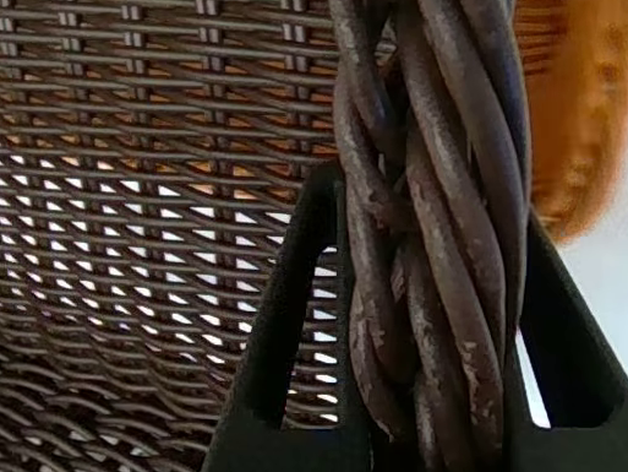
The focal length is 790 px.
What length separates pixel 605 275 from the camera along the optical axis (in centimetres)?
35.4

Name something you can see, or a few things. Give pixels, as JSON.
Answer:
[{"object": "dark basket", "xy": [430, 169]}]

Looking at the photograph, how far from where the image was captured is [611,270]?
35.3cm

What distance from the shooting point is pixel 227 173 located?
0.764 ft

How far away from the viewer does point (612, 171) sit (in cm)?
22.7

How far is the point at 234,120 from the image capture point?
0.227 meters
